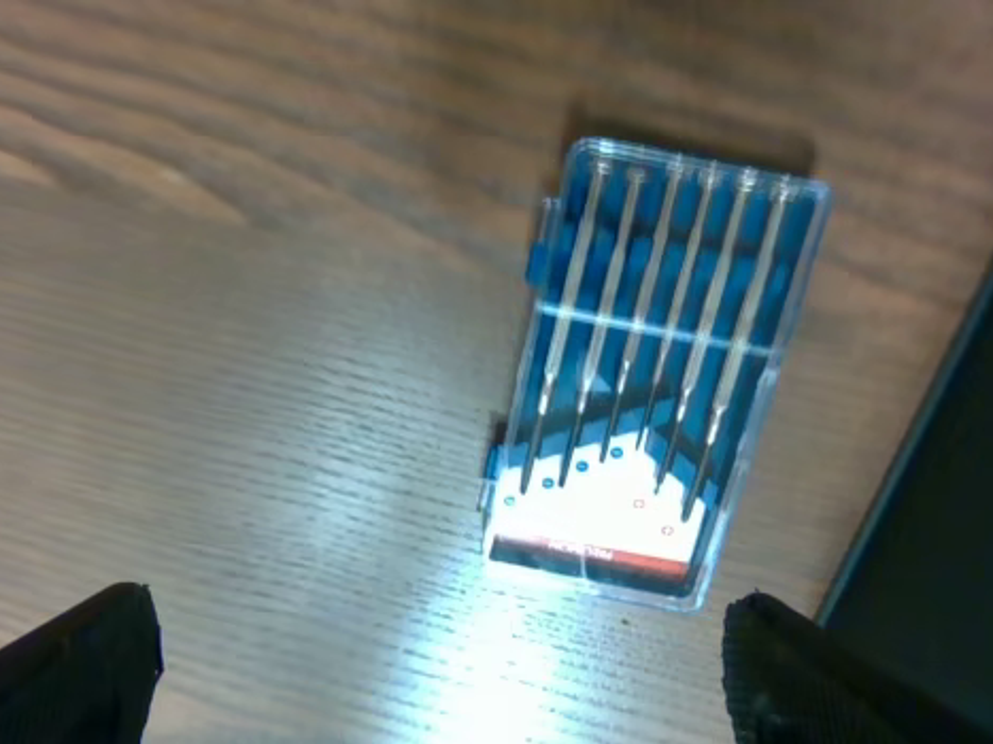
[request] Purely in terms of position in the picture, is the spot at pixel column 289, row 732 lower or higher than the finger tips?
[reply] lower
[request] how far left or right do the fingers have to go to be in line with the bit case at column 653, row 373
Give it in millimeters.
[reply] 61 right
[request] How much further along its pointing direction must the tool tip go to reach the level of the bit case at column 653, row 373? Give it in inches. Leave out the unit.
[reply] 4.4
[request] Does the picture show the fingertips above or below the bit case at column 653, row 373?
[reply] below
